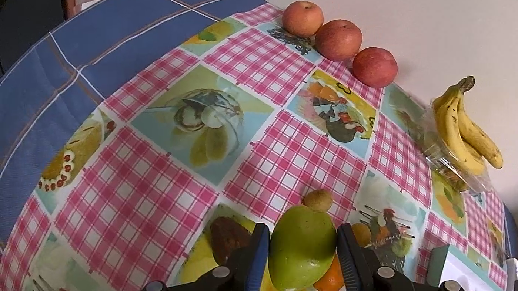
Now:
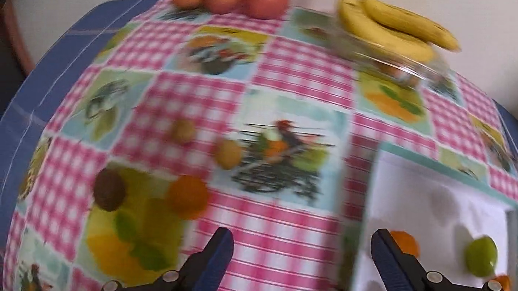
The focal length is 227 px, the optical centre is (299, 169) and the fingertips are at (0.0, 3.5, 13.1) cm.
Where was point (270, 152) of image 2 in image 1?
[379, 237]
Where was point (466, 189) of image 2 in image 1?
[476, 279]
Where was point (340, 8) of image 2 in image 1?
[443, 115]
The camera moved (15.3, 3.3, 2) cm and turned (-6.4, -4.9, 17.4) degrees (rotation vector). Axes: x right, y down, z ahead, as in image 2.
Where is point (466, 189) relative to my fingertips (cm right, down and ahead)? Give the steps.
In image 1: (476, 279)
Lens distortion: too large to triangulate
Depth by eye ≈ 23.3 cm
Right of the camera ≈ 21.3 cm
Down from the camera ≈ 2.6 cm
Offset = (right, down, depth) − fingertips = (21.3, 2.6, 23.3) − (0.0, 3.5, 13.1) = (21.3, -0.9, 10.2) cm
Between the fingers? no
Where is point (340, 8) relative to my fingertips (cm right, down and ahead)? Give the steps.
In image 1: (443, 115)
Lens distortion: too large to triangulate
Depth by eye ≈ 23.5 cm
Right of the camera ≈ 5.1 cm
Down from the camera ≈ -20.6 cm
Offset = (right, down, depth) − fingertips = (5.1, -20.6, 23.5) − (0.0, 3.5, 13.1) = (5.1, -24.1, 10.4) cm
Between the fingers? no
